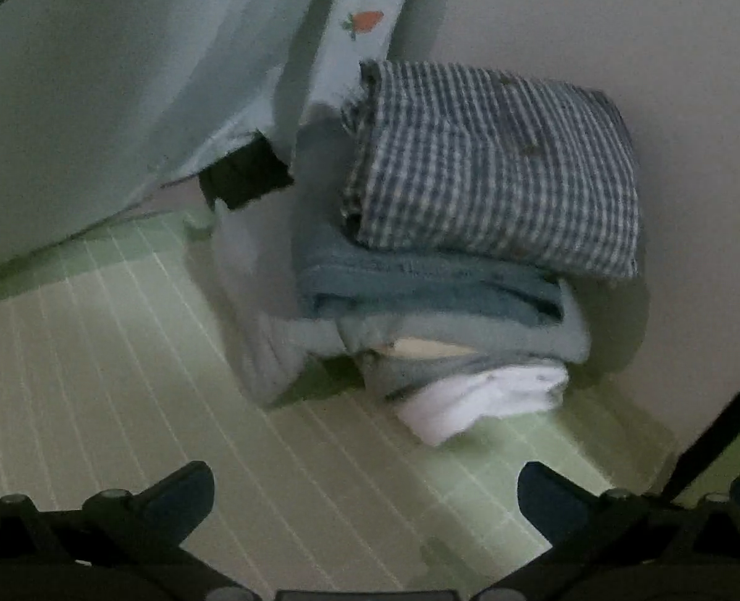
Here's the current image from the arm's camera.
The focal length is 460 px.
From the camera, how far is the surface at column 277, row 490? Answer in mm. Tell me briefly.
From the lens, the surface at column 277, row 490 is about 326 mm away.
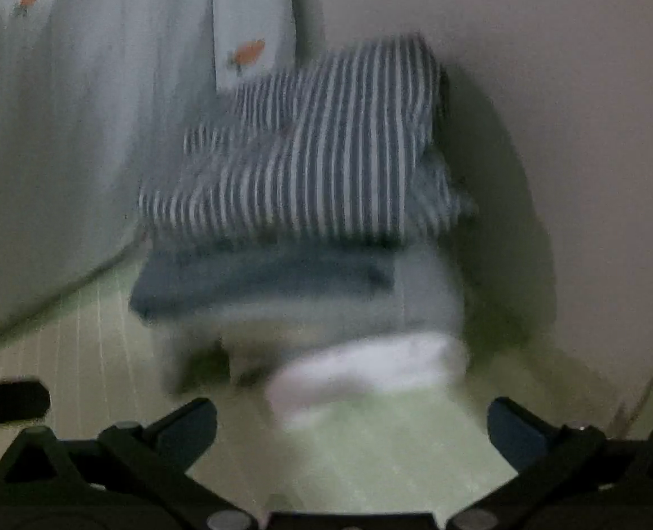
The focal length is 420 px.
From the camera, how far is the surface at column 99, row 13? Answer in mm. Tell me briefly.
From the lens, the surface at column 99, row 13 is about 419 mm away.
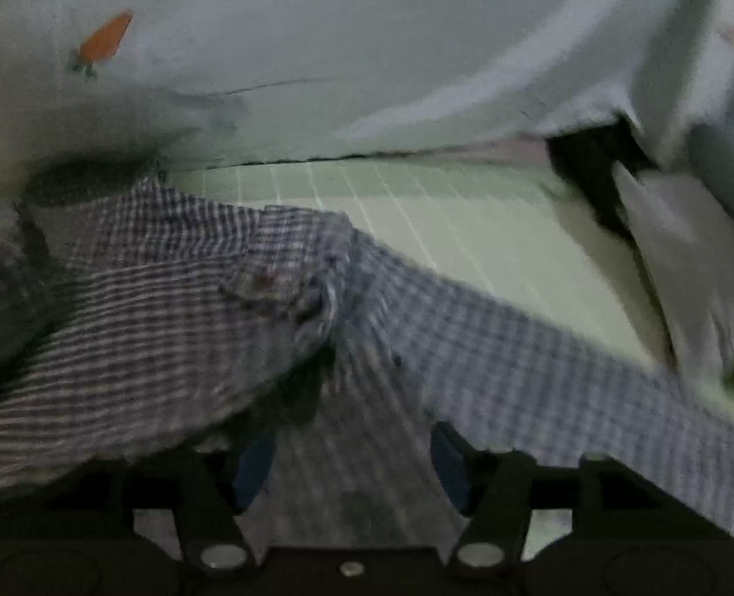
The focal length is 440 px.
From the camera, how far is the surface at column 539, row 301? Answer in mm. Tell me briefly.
From the lens, the surface at column 539, row 301 is about 321 mm away.
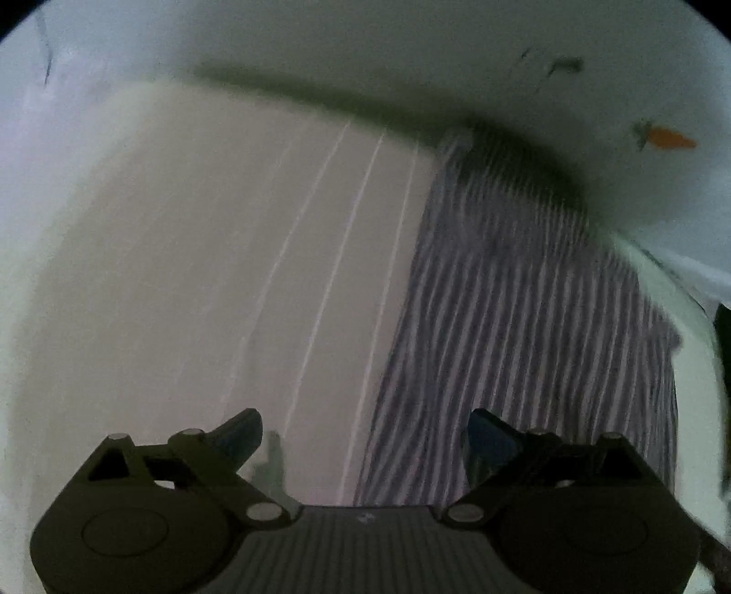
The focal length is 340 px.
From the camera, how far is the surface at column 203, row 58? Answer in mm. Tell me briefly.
From the lens, the surface at column 203, row 58 is about 273 mm away.
